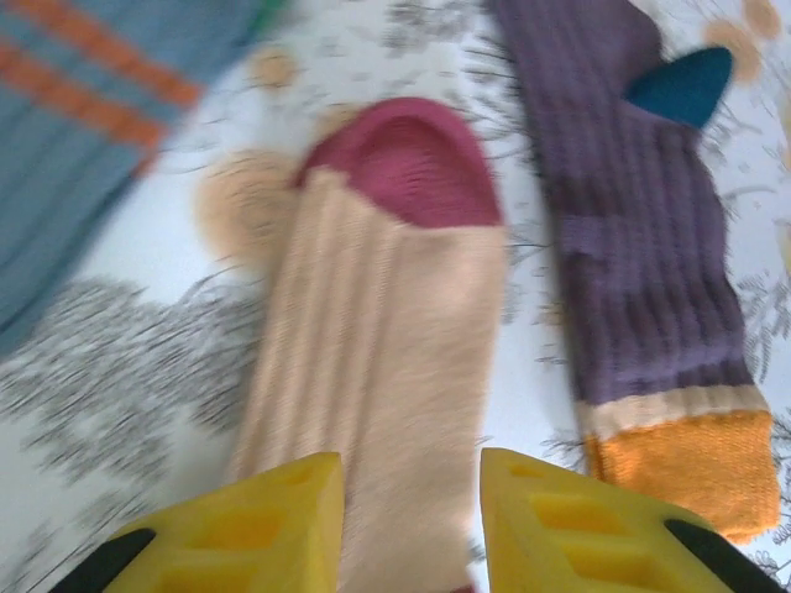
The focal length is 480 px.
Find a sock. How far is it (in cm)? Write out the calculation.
Location: (372, 373)
Opposite edges: (266, 332), (489, 358)
Apparent span = sqrt((489 - 266)^2 + (358 - 332)^2) = 225 px
True span ≈ 7.4 cm
Depth = focal length * true span / apparent span = 480 * 7.4 / 225 = 15.8 cm
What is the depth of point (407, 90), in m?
0.185
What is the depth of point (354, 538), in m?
0.136
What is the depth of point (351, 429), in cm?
14.1
